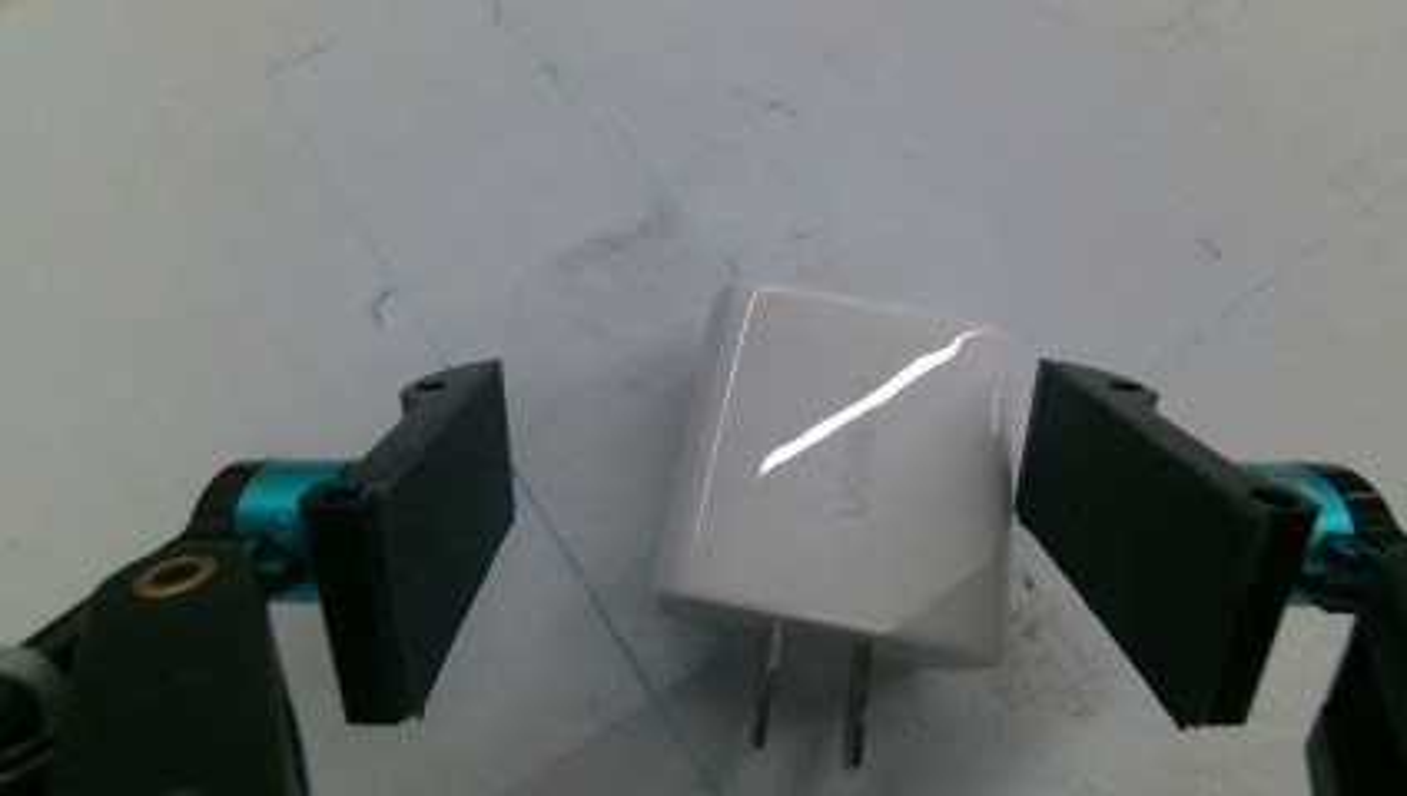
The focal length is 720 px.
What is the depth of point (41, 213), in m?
0.139
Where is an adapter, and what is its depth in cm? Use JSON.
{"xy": [837, 522], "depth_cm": 9.4}
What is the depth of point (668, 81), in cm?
16.0
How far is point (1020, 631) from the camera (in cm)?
11.6
